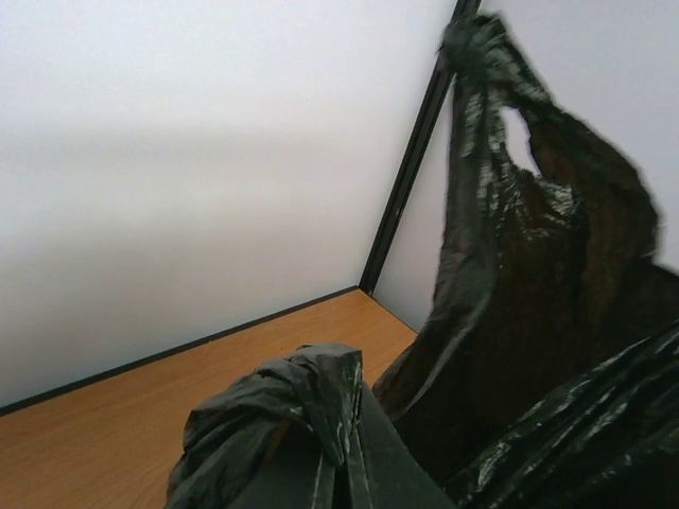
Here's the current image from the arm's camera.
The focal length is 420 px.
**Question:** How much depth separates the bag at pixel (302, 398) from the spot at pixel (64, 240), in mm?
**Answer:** 403 mm.

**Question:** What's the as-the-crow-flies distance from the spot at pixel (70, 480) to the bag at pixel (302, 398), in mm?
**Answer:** 531 mm.

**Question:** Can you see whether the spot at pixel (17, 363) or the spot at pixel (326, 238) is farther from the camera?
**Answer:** The spot at pixel (326, 238).

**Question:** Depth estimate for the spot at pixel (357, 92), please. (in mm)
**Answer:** 674 mm.

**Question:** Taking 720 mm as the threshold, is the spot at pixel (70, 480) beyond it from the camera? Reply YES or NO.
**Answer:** NO.

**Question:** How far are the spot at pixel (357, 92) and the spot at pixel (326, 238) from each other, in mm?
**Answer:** 280 mm.

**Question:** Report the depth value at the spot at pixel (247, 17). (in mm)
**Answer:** 487 mm.

